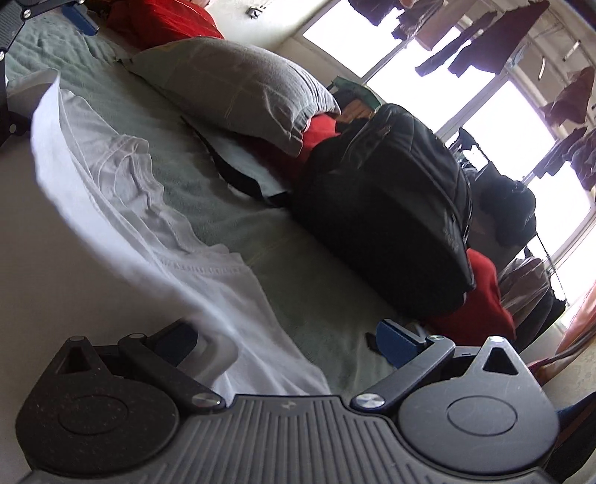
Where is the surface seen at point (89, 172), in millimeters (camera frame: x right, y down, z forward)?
(-163, -68, 178)

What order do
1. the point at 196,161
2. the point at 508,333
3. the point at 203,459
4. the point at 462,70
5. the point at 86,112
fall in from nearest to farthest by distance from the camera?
the point at 203,459 → the point at 86,112 → the point at 196,161 → the point at 508,333 → the point at 462,70

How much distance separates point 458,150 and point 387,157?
4.606 feet

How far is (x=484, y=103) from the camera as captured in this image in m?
1.654

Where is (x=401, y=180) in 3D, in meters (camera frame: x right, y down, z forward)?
(0.161, -0.107, 0.363)

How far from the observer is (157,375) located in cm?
6.5

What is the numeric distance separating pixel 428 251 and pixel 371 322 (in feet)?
0.418

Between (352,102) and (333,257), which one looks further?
(352,102)

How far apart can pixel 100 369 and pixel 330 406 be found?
6.3 cm

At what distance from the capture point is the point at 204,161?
0.356 m

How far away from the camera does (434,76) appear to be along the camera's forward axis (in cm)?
174.2

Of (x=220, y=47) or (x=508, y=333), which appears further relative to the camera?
(x=508, y=333)

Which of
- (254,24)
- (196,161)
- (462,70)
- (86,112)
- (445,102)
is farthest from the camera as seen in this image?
(445,102)

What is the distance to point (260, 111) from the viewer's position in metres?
0.437

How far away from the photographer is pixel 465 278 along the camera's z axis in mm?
353

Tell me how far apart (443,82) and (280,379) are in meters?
2.559

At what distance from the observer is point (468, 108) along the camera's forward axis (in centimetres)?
173.1

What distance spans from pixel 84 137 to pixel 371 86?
2.353 m

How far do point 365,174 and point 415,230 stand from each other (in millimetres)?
101

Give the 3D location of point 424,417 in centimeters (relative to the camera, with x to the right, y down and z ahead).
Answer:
(3.1, 3.6, 4.9)

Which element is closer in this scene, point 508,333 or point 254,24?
point 508,333

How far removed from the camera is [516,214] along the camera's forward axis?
1.125 m

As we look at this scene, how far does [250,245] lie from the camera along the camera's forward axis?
0.965ft
